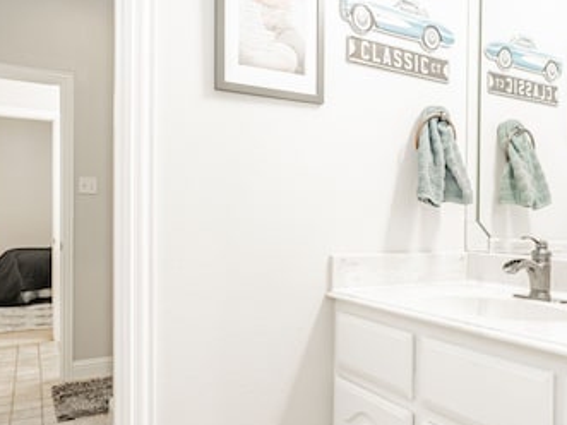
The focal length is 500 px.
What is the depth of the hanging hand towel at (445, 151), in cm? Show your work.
Endpoints: (438, 106), (442, 204)
Physical size ≈ 31.6 cm
Size in pixels = √((442 - 438)² + (204 - 106)²) = 98 px
Distance = focal length × physical size / size in pixels = 500 × 31.6 / 98 = 161.2 cm
